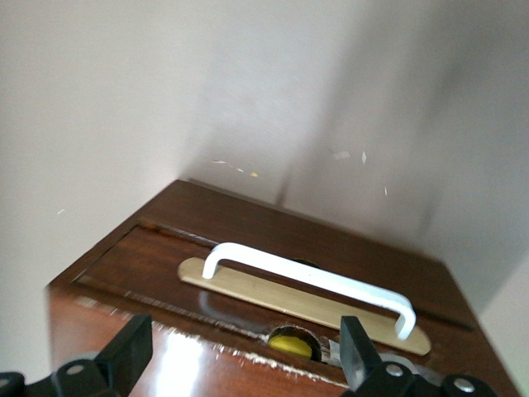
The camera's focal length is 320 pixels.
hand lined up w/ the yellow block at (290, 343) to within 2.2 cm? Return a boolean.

False

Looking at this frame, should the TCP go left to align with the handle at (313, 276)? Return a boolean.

False

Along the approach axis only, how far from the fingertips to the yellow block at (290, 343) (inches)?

1.9

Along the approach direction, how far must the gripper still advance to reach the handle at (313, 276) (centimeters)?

6.4

